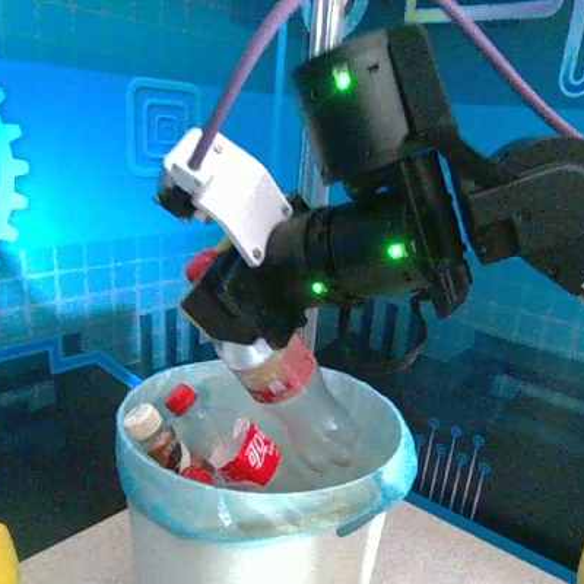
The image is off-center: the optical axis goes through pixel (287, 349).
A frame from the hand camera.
**Starting at the gripper's fingertips, how far do you go along each camera axis (x right, y down, z forward) to get to the bottle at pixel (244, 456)? Answer in inches as x, y, z.**
(-1.5, 2.3, 15.8)

